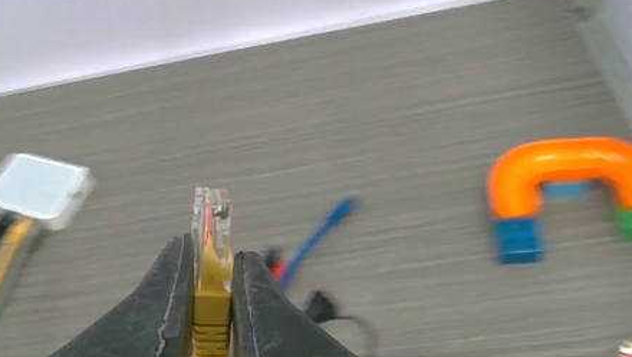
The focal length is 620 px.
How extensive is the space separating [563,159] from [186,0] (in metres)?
0.44

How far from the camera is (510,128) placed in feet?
2.03

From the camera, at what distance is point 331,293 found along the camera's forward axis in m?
0.53

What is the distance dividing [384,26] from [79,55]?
37.4 centimetres

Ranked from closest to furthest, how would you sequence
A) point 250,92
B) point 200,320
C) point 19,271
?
point 200,320 → point 19,271 → point 250,92

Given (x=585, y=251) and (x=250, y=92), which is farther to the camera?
(x=250, y=92)

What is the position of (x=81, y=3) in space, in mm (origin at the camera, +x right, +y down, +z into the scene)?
(-275, -206, 698)

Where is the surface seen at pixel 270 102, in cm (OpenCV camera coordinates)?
(-5.2, -8.3, 68.3)

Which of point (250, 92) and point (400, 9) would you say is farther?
point (400, 9)

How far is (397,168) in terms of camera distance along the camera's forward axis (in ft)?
1.99

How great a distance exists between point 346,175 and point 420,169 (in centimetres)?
6.8

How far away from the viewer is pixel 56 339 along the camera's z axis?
0.54 metres

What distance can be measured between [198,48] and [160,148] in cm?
16.2

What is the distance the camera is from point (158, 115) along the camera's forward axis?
0.69m

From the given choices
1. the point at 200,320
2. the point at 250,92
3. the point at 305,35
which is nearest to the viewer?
the point at 200,320

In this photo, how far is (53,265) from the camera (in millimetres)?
586

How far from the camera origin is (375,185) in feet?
1.96

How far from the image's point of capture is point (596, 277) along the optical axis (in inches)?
20.39

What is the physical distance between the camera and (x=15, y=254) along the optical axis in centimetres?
59.9

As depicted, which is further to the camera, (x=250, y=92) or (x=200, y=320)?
(x=250, y=92)

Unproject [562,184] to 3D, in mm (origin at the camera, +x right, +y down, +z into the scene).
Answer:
(211, 5, 574)

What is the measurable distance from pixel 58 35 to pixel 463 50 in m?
0.47

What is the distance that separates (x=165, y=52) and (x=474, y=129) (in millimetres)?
380
